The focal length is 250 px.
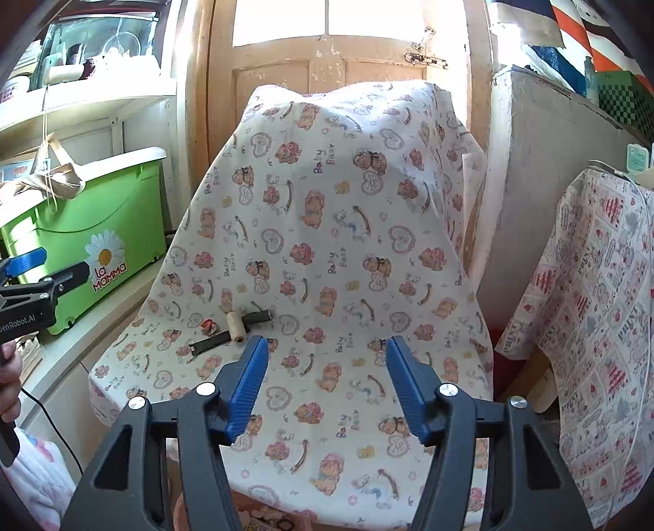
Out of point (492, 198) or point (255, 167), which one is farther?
point (492, 198)

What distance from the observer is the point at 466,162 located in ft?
1.237

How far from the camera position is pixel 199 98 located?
1.718 feet

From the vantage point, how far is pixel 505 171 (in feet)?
1.060

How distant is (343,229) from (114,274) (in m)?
0.484

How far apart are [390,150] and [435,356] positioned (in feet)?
0.926

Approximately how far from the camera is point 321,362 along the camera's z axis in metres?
0.322

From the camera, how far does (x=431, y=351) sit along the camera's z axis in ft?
1.099

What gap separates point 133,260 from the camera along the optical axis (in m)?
0.443

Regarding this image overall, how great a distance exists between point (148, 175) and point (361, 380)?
0.579m

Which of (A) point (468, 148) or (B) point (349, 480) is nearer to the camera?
(B) point (349, 480)

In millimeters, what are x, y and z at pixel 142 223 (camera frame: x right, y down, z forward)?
(-418, -118, 448)

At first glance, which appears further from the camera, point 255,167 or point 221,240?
point 221,240

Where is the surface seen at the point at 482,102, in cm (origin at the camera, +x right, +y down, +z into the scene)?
(31.1, -34.7, 34.1)

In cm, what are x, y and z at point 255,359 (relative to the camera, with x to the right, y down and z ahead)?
(-2.9, 3.5, 9.6)

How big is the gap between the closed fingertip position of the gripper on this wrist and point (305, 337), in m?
0.243

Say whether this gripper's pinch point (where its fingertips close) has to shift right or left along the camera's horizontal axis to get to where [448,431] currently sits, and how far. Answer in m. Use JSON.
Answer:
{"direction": "right", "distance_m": 0.033}

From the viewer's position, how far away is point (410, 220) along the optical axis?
270 millimetres

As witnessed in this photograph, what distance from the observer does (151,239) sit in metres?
0.492

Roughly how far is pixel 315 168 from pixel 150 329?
0.376 metres

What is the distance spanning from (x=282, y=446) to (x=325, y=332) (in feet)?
0.607

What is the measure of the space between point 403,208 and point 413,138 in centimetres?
10.5

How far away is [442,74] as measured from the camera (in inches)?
18.06

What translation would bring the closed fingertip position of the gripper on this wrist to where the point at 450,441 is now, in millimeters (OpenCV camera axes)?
(33, 9, -78)

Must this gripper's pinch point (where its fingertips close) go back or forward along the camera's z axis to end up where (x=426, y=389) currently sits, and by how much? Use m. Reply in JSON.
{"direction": "back", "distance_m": 0.054}

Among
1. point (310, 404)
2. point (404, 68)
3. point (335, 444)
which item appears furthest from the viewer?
point (404, 68)

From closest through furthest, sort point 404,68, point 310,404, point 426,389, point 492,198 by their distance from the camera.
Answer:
point 426,389 < point 310,404 < point 492,198 < point 404,68
